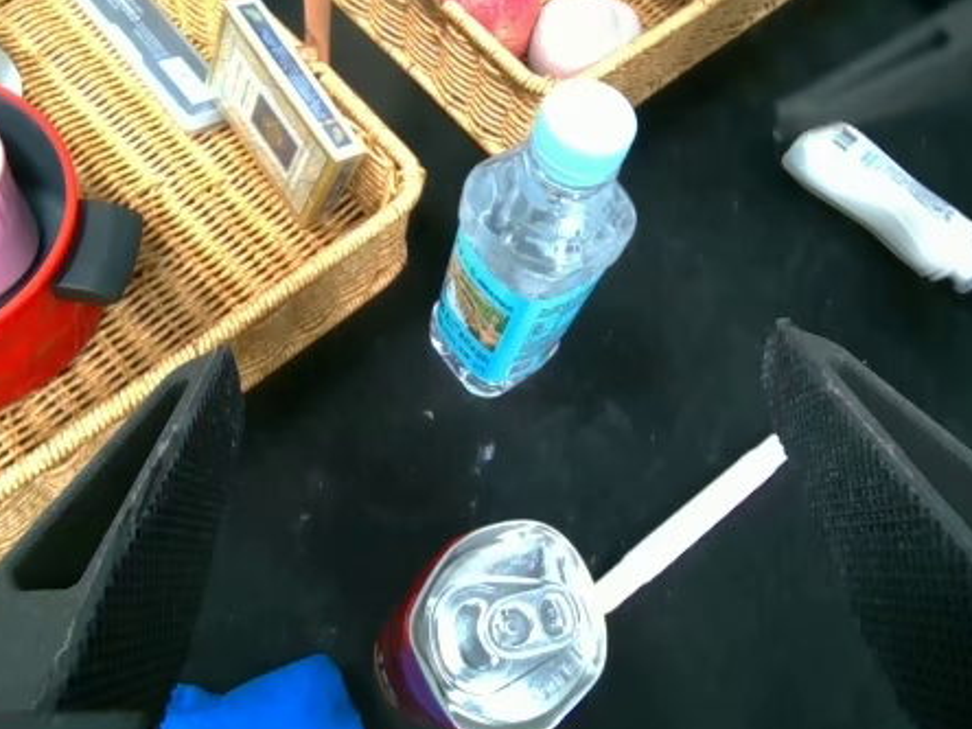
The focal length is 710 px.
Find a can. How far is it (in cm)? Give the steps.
Pixel: (493, 638)
Endpoints: (421, 577), (582, 698)
Span in the image = √((582 − 421)² + (698 − 577)²) = 201 px
Actual span ≈ 5.1 cm
Distance = focal length × actual span / span in the image = 710 × 5.1 / 201 = 18.0 cm
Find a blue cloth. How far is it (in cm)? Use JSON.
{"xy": [279, 725], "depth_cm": 25.6}
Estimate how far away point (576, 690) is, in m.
0.18
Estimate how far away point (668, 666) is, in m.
0.33
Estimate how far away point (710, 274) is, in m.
0.42
